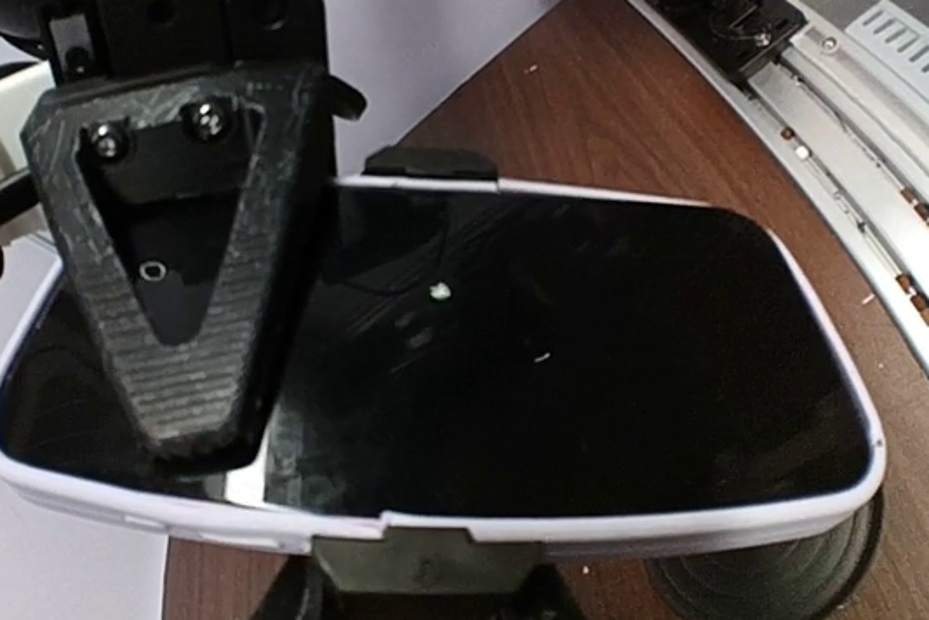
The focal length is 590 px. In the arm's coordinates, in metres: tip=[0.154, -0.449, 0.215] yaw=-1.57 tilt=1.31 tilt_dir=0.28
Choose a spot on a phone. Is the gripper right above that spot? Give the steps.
Phone: at (574, 370)
Spot straight below the gripper: (416, 554)
Offset right in the picture ≈ 0.037 m
Offset up in the picture ≈ 0.022 m
Picture right, in the arm's axes = (cos(yaw), sin(yaw)) = (cos(-1.57), sin(-1.57)) = (0.001, -1.000)
Picture up, in the arm's axes = (-sin(yaw), cos(yaw)) = (1.000, 0.001)
Move = offset right × picture right + offset up × picture up = 0.037 × (0.001, -1.000) + 0.022 × (1.000, 0.001) = (0.022, -0.037) m
Goal = tip + move = (0.154, -0.449) + (0.022, -0.037) = (0.176, -0.486) m
Length of the move = √(0.022² + (-0.037)²) = 0.043 m
Lined up (within 0.02 m)? 0.043 ≥ 0.02, so no
